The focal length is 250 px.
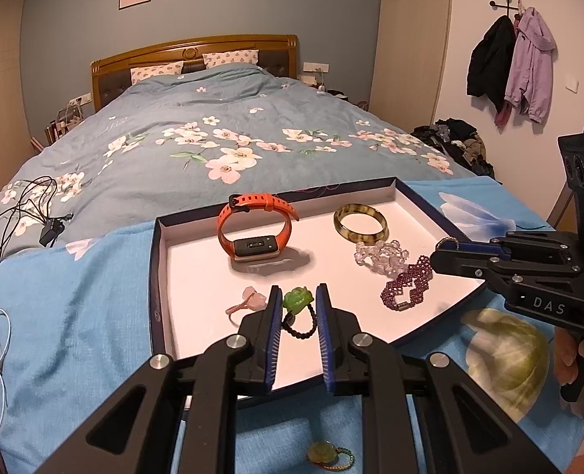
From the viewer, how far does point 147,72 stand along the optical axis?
54.67 inches

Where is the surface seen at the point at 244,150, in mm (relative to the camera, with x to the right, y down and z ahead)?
(-110, -200, 559)

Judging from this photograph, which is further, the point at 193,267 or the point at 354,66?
the point at 354,66

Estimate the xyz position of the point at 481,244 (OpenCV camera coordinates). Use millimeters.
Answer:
(137, 7, 146)

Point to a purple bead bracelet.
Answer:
(407,288)

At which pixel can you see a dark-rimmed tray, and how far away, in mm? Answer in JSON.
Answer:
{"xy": [156, 274], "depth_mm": 186}

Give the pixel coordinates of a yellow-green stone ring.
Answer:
(328, 453)

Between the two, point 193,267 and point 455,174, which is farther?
point 455,174

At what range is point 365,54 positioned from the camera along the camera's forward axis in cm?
196.8

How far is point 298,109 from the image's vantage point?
103.5cm

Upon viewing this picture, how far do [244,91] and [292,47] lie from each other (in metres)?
0.88

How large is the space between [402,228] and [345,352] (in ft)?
0.79

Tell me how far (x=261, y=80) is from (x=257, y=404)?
1.81 meters

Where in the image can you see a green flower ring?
[296, 299]

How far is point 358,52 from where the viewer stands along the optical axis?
6.379 ft

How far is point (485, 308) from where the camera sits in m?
0.19

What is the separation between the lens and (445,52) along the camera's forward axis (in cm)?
125.8

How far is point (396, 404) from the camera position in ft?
0.15

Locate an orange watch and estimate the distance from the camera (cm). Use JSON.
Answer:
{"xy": [258, 229], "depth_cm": 26.7}

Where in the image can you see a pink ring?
(250, 299)

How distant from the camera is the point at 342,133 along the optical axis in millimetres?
834

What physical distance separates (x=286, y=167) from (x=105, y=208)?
14.70 inches

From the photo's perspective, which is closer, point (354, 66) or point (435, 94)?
point (435, 94)
